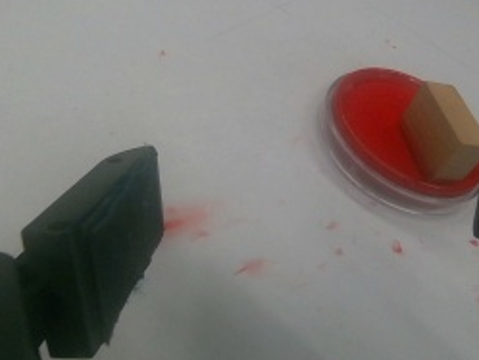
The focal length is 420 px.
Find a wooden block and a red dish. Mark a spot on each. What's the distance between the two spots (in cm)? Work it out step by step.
Wooden block: pixel (443, 131), depth ~ 15.8 cm
Red dish: pixel (379, 116), depth ~ 18.5 cm
Offset across the image ~ 2.0 cm
Depth offset = 18.5 - 15.8 = 2.7 cm
Distance = sqrt(offset across the image**2 + depth offset**2) = sqrt(2.0**2 + 2.7**2) = 3.4 cm
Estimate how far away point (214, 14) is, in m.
0.223
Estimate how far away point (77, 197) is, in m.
0.072
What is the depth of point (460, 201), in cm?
17.1
